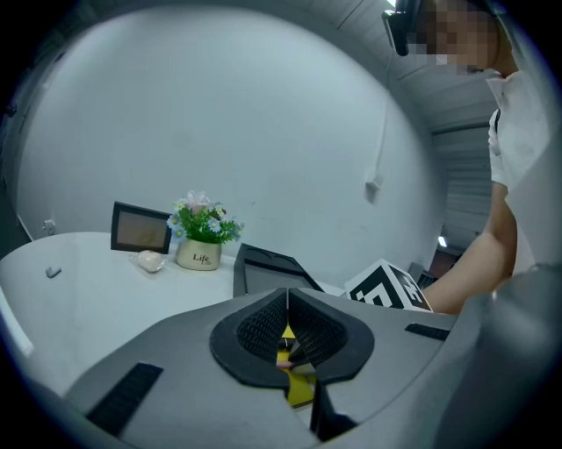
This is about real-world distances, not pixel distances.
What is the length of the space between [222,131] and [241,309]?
557 mm

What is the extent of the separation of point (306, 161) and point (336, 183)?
0.179m

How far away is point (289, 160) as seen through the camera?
1.630 ft

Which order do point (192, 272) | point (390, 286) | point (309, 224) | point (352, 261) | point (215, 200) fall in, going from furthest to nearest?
point (352, 261) → point (309, 224) → point (215, 200) → point (192, 272) → point (390, 286)

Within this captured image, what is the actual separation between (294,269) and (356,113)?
2.785 feet

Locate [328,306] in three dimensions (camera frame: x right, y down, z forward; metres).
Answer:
(0.026, 0.049, 0.069)

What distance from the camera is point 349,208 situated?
622 millimetres

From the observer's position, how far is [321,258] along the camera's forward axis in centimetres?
61.4

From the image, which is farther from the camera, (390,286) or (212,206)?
(212,206)

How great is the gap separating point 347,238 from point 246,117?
2.344 ft

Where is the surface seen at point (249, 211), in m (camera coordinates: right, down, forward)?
(-0.129, -0.044, 0.484)

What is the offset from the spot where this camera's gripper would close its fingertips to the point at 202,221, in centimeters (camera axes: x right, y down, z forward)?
(-19.8, -5.8, 17.0)

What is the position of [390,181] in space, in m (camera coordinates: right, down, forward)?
(0.681, -0.269, 0.701)

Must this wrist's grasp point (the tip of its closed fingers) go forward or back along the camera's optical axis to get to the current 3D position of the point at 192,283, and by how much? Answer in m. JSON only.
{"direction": "forward", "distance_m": 0.138}

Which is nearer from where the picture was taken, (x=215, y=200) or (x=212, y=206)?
(x=212, y=206)

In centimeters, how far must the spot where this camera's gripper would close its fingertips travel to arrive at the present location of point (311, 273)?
54.5

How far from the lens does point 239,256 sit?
0.366 meters

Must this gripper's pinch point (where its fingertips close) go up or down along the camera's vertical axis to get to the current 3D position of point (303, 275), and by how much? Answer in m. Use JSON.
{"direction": "down", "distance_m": 0.109}

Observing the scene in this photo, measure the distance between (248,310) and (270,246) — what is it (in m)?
0.468

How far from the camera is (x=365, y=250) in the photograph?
2.331ft

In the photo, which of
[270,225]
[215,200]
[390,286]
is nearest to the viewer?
[390,286]

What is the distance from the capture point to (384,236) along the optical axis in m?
0.753

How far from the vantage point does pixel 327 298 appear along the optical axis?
0.080 meters

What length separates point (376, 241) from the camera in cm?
73.1

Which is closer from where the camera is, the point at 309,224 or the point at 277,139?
the point at 277,139

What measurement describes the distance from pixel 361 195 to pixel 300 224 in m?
0.378

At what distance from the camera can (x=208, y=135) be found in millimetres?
394
